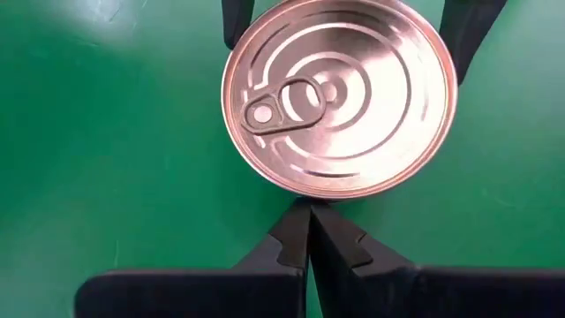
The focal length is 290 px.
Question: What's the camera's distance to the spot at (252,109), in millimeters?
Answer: 109 millimeters.

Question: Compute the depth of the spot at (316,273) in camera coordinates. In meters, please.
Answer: 0.089 meters.

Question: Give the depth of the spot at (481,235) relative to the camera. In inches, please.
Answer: 5.7 inches.

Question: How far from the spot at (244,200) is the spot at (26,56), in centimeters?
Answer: 17.3 centimeters.

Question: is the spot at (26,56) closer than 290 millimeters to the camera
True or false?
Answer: True.

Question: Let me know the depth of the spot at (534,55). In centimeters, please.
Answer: 21.0 centimeters.

